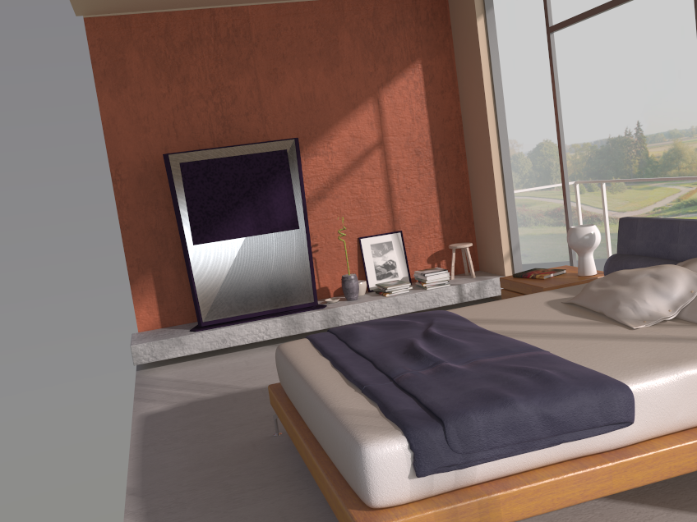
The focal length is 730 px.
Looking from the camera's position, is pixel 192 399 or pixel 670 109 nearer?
pixel 192 399

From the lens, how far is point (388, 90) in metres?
7.23

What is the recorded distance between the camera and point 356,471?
8.41ft

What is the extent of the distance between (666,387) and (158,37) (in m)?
5.46

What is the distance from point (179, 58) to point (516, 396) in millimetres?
5150

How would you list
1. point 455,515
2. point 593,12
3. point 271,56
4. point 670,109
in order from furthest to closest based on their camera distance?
point 670,109
point 271,56
point 593,12
point 455,515

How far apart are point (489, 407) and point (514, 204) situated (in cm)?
468

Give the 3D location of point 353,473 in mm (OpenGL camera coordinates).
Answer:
(19, -754, -2591)

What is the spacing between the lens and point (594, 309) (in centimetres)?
383

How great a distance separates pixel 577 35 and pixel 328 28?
57.1 ft

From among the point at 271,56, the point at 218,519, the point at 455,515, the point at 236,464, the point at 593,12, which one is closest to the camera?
the point at 455,515

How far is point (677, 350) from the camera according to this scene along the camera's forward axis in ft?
9.95

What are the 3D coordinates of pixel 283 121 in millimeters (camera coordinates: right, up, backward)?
(-619, 1337, -6991)

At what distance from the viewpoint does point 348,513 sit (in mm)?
2577

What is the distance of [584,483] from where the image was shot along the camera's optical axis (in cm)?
265

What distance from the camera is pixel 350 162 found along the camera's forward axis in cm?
720

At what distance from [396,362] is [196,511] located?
120 cm

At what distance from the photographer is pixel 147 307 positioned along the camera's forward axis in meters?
6.80

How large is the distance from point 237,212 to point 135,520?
349 cm

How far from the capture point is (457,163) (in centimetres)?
749

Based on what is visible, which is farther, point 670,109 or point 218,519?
point 670,109

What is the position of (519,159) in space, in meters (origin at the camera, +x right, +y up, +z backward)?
(5.54, 3.28, -23.51)

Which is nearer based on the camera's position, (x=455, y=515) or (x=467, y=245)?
(x=455, y=515)
